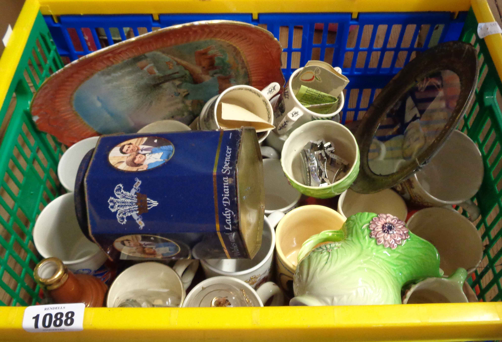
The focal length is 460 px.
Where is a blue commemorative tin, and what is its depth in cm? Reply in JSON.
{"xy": [175, 195], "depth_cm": 42.0}
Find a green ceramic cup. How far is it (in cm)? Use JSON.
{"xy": [341, 150], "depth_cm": 55.6}
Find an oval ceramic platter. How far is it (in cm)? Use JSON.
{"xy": [155, 78], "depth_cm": 54.1}
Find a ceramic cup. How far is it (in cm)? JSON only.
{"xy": [232, 293], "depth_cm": 48.8}
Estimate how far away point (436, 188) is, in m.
0.600
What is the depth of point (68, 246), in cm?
58.0
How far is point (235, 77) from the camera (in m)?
0.579
